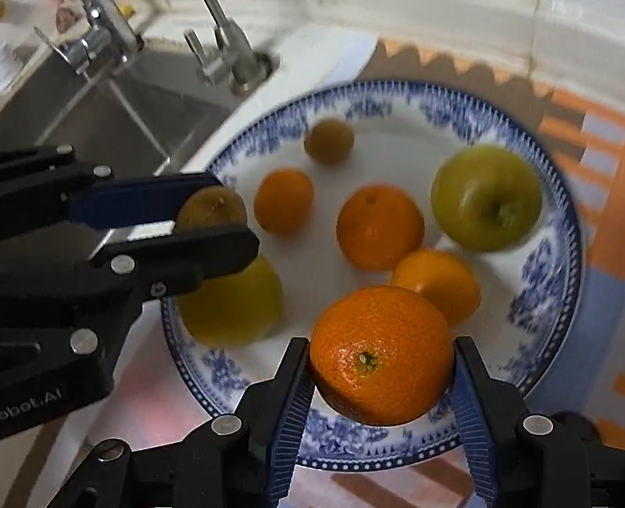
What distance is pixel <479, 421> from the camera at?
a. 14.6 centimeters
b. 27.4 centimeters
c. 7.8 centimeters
c

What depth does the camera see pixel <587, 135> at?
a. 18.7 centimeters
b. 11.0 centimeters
a

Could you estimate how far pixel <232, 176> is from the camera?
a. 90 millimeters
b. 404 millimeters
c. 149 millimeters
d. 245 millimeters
d

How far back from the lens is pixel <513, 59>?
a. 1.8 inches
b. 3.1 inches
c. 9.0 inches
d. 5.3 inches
c

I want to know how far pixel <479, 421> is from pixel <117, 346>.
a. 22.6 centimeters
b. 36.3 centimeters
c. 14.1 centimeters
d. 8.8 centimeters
d

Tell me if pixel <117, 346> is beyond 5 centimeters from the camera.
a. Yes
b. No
a

